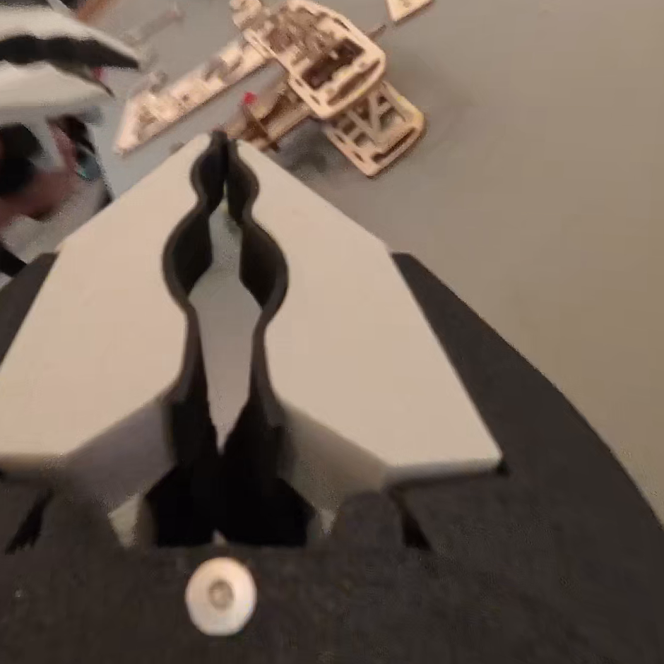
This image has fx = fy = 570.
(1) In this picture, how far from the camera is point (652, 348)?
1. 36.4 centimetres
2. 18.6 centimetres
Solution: 2
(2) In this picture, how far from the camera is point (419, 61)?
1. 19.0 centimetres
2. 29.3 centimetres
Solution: 2
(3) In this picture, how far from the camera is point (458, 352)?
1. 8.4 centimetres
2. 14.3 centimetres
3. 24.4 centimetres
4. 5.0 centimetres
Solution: 1
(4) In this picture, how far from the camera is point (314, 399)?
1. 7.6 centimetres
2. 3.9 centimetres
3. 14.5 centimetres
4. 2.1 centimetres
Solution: 1
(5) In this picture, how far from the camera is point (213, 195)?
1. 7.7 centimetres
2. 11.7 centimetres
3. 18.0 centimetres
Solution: 2
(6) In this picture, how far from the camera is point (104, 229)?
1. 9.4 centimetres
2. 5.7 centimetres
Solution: 1
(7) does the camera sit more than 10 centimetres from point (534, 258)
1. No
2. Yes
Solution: 2
